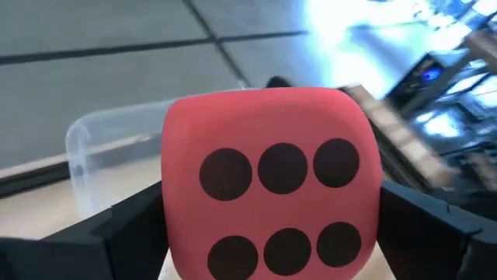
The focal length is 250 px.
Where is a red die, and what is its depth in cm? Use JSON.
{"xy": [272, 166], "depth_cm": 7.9}
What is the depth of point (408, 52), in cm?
331.3
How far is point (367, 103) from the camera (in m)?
0.69
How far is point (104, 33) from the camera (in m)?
1.82
